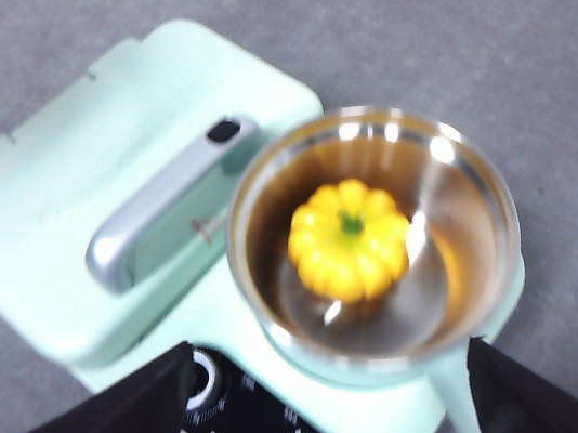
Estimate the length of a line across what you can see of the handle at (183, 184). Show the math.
True size ≈ 13.3 cm
Edges: (95, 278), (247, 118)
Apparent size = √((247 - 95)² + (278 - 118)²) = 221 px
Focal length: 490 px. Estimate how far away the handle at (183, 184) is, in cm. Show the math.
Distance from the camera = focal length × true size / apparent size = 490 × 13.3 / 221 = 29.5 cm
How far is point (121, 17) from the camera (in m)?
0.53
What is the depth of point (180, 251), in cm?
31.6
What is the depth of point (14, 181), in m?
0.34
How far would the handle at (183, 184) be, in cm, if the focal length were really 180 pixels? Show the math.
Distance from the camera = focal length × true size / apparent size = 180 × 13.3 / 221 = 10.8 cm
